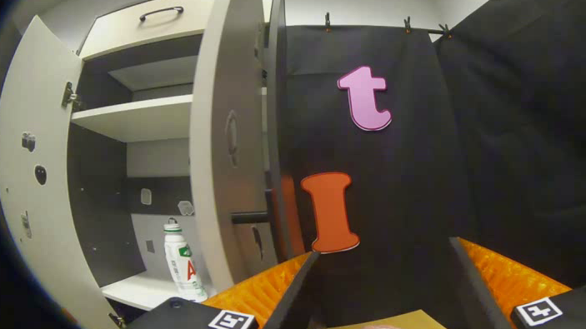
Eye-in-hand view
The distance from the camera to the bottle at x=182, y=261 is 49.6 centimeters.
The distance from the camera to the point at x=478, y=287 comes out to 8.0 centimeters.
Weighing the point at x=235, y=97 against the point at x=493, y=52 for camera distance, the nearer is the point at x=235, y=97.
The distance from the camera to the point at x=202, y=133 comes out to 16.2 centimeters.
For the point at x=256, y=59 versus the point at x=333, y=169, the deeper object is the point at x=333, y=169.
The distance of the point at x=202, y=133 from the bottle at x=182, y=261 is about 45.8 centimeters.
